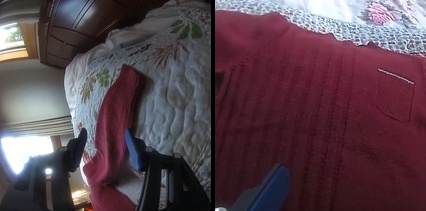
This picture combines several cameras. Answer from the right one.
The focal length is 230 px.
What's the camera depth reading for the point at (334, 129)? Measure in millimeters.
Answer:
363
What's the camera depth reading for the point at (254, 174)? Measure in millimeters.
Answer:
319
What's the camera depth reading for the dark red knit sweater located at (322, 128)? Measure in millimeters.
Answer:
359
